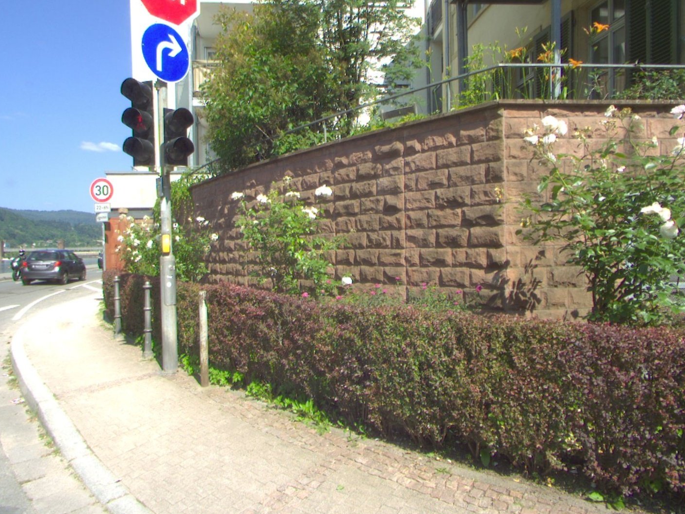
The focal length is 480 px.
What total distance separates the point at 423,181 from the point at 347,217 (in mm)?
1061

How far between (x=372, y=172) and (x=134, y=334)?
4563 mm

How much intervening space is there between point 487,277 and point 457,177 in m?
0.93

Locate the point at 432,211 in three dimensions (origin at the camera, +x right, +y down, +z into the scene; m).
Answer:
(0.87, -0.43, 4.72)

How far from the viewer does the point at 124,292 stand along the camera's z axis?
703 centimetres

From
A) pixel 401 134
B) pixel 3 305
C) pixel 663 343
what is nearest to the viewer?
pixel 663 343

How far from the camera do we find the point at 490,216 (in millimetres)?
4318

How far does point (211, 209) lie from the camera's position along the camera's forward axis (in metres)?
8.08

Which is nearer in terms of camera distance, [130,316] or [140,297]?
[140,297]

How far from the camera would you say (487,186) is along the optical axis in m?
4.34

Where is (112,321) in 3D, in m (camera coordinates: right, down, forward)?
(-4.16, 1.12, 8.31)

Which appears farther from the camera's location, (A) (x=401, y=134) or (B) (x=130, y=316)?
(B) (x=130, y=316)

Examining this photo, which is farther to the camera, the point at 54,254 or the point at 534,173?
the point at 54,254

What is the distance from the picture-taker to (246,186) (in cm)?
705

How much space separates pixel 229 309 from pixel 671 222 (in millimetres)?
3378

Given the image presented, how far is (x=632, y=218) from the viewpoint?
3005 mm

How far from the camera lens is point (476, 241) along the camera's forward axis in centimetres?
439

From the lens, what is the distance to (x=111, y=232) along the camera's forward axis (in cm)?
1183

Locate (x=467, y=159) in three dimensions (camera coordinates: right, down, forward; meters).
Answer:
(1.13, -0.85, 4.45)

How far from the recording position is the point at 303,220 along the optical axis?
545 centimetres

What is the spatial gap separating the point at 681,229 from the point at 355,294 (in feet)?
10.3

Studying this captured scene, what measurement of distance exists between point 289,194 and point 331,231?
0.95 metres

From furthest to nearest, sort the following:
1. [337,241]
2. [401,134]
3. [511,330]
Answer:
[337,241] → [401,134] → [511,330]
